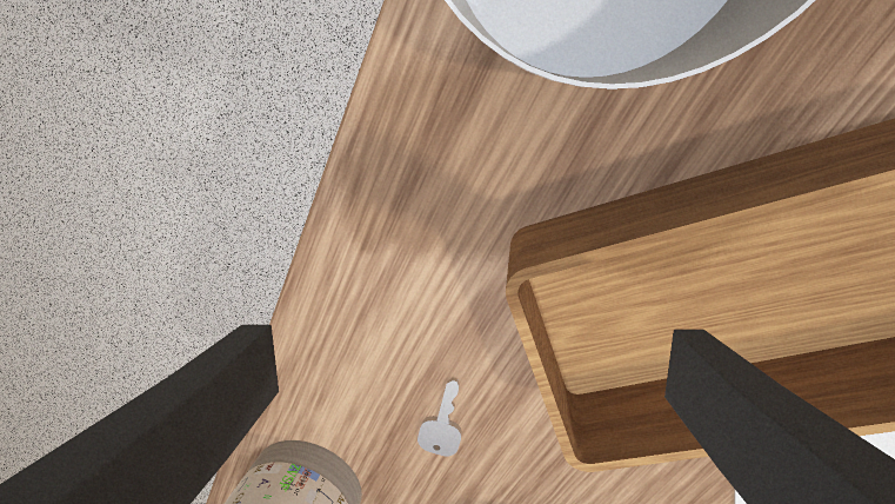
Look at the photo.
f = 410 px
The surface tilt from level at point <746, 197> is 90°.
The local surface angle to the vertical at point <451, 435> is 89°.
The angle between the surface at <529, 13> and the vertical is 90°.
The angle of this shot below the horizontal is 65°.
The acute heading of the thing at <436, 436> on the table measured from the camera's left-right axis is 78°.
